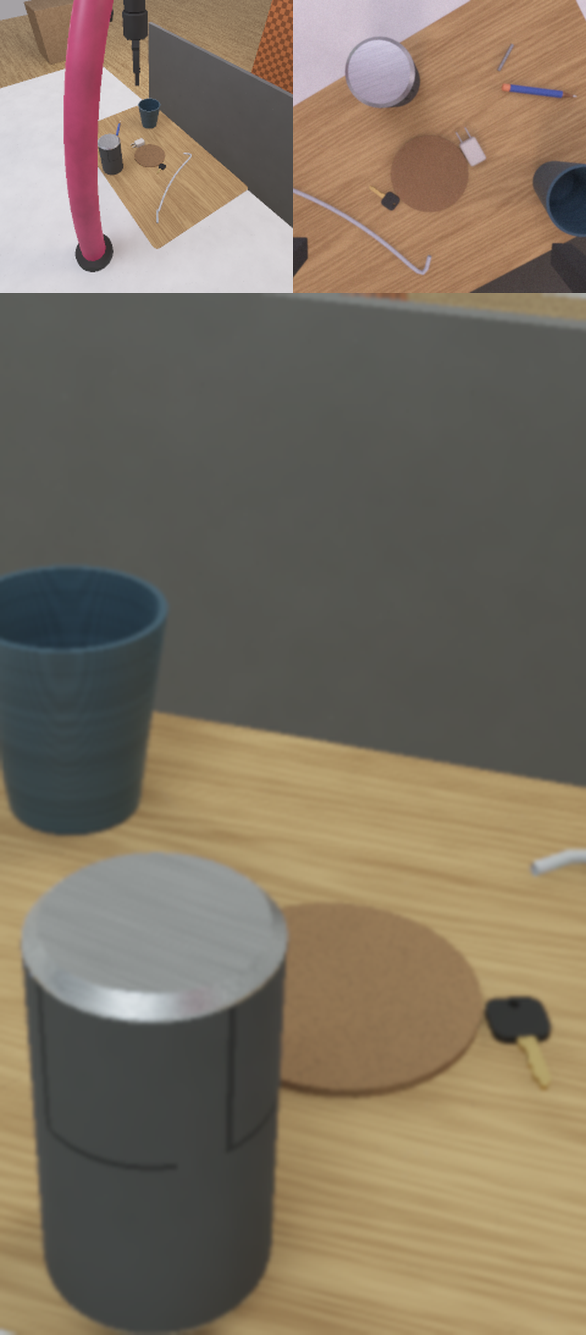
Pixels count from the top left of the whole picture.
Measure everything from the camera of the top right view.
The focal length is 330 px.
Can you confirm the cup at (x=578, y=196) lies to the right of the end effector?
Yes
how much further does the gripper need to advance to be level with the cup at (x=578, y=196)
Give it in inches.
10.8 in
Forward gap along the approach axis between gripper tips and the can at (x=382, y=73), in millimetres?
182 mm
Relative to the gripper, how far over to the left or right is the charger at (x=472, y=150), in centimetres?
Right by 5.6 cm
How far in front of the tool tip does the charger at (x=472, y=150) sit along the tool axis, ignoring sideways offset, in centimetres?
28.3 cm
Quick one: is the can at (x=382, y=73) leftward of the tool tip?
Yes
